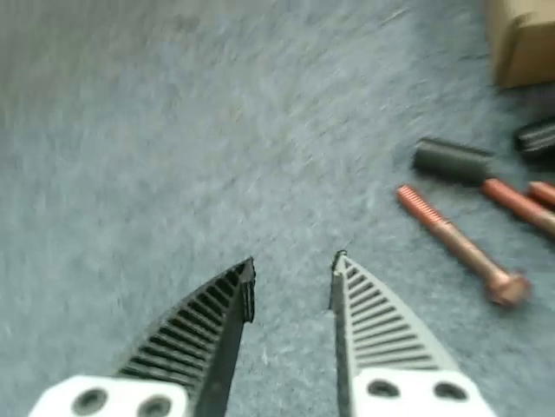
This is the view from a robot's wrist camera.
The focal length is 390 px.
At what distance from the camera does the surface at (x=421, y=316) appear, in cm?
19.0 cm
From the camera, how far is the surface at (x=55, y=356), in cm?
26.4 cm
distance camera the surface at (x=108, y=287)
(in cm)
26.3 cm
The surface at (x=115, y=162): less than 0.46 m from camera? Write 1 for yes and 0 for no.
1
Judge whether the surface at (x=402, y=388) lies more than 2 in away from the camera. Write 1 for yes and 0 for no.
1
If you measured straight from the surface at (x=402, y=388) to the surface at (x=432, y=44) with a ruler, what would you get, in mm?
208 mm
